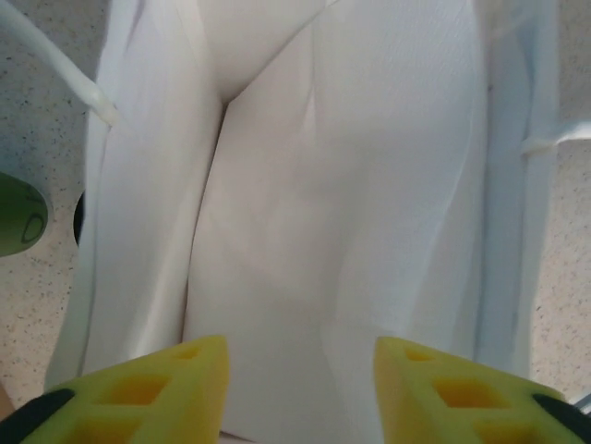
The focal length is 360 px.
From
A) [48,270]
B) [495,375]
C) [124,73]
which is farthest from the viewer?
[48,270]

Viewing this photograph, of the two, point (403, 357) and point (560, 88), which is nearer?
point (403, 357)

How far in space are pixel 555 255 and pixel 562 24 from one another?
25.3 centimetres

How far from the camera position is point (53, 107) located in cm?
32.9

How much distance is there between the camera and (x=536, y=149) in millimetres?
95

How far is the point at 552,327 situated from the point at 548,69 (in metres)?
0.370

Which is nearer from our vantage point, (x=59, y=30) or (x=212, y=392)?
(x=212, y=392)

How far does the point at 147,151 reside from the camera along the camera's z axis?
0.120 m

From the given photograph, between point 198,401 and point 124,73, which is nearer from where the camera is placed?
point 198,401

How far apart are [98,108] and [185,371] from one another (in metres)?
0.064

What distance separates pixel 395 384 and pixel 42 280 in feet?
1.146

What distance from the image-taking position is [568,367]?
37.0 cm

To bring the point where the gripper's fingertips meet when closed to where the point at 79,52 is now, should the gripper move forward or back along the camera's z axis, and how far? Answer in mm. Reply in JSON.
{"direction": "forward", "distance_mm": 240}

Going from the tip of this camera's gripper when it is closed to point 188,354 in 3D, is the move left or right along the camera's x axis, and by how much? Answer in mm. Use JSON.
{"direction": "left", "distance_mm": 25}

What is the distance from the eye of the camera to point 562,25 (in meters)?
0.390

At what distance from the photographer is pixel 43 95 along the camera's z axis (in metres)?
0.329

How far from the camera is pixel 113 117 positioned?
0.303 ft

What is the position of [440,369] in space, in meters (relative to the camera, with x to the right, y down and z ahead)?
(0.029, 0.029, 0.071)

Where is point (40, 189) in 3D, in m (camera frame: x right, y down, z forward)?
(-0.232, -0.029, 0.324)

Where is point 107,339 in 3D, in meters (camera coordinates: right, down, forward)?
(-0.054, 0.034, 0.102)

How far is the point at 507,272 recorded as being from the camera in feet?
0.327

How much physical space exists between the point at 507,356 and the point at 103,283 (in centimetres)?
11.2

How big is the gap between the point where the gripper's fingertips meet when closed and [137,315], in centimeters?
6.6

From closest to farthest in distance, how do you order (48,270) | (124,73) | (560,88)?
(124,73)
(48,270)
(560,88)

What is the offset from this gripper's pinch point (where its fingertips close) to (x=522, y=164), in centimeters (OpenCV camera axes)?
(6.2, -5.0, 0.7)

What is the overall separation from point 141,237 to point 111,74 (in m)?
0.055

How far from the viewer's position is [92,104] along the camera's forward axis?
0.273 feet
